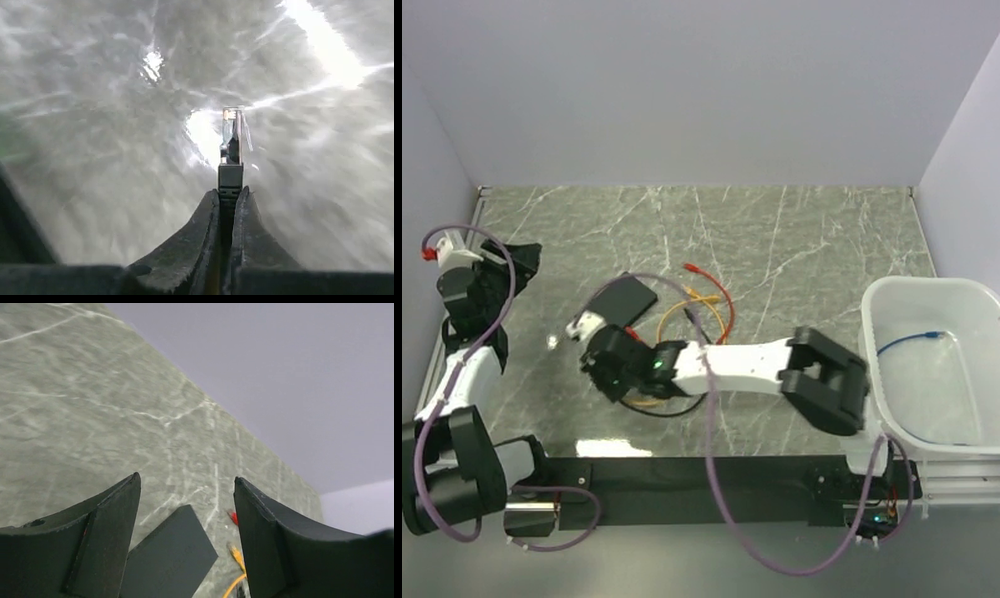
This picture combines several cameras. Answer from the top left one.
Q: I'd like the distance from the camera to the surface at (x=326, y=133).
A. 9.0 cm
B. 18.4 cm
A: B.
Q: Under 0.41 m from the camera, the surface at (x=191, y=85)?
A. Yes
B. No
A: A.
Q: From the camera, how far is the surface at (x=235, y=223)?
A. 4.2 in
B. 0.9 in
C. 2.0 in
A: A.
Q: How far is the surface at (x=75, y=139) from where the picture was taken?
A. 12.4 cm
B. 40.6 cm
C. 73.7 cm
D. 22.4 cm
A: D.
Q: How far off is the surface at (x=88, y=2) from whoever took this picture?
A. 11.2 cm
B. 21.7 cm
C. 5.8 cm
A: B.
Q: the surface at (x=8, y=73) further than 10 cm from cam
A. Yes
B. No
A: A.
